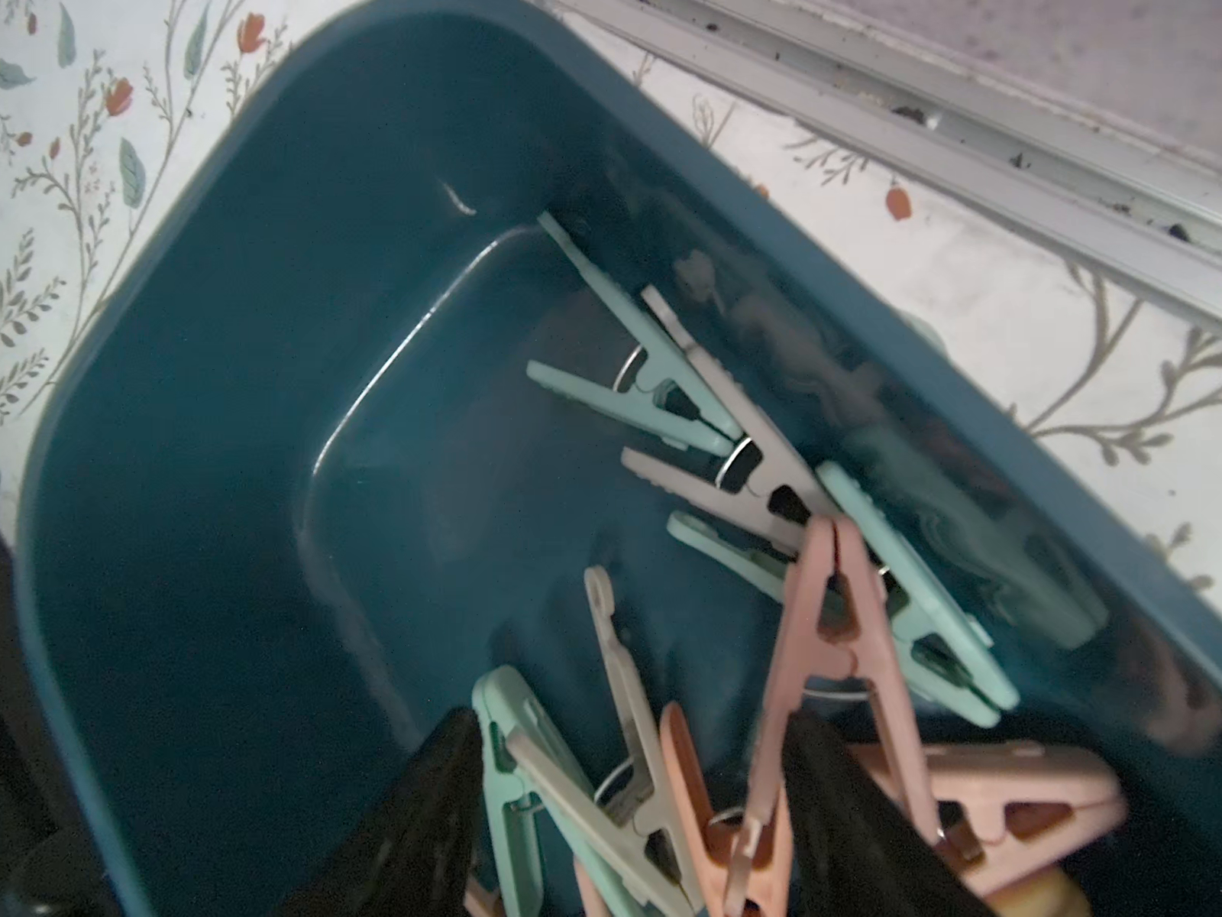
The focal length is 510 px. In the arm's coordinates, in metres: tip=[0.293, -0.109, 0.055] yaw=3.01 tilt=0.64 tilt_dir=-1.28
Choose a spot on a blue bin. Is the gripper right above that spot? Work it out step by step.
Blue bin: at (224, 397)
Going straight down, the gripper lands at: (681, 674)
Offset right in the image ≈ -0.115 m
Offset up in the image ≈ 0.068 m
Image right, in the arm's axes = (cos(yaw), sin(yaw)) = (cos(3.01), sin(3.01)) = (-0.991, 0.131)
Image up, in the arm's axes = (-sin(yaw), cos(yaw)) = (-0.131, -0.991)
Move = offset right · image right + offset up · image up = -0.115 · (-0.991, 0.131) + 0.068 · (-0.131, -0.991) = (0.105, -0.082) m
Goal = tip + move = (0.293, -0.109) + (0.105, -0.082) = (0.398, -0.191) m
Length of the move = √(0.105² + (-0.082)²) = 0.133 m
Lined up (within 0.02 m)? 0.133 ≥ 0.02, so no
